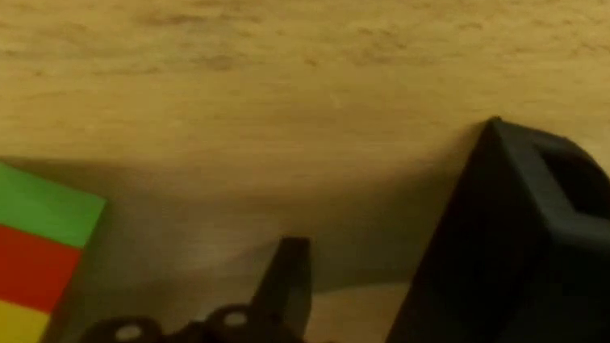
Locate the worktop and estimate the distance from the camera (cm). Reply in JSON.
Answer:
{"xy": [311, 4], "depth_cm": 12.1}

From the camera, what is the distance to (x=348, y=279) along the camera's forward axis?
16.0 centimetres

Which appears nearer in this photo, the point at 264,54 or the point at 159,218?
the point at 264,54

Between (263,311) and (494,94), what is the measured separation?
0.227 ft

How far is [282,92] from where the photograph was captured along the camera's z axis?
0.431 feet

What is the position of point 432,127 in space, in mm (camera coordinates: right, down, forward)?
(30, -10, 136)

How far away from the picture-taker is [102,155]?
0.458 feet

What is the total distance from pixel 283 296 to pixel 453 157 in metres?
0.052

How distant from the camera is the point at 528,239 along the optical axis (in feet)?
0.371

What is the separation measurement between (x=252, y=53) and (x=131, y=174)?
1.66 inches

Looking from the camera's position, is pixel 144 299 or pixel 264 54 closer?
pixel 264 54

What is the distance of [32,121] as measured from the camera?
135mm

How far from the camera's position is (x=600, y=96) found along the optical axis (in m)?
0.131

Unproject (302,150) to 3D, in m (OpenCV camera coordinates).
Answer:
(-0.001, -0.005, 0.139)

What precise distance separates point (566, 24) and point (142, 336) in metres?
0.105

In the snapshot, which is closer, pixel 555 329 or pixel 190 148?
pixel 555 329

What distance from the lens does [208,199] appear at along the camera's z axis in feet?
0.480

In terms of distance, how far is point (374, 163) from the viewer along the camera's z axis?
14.1 centimetres
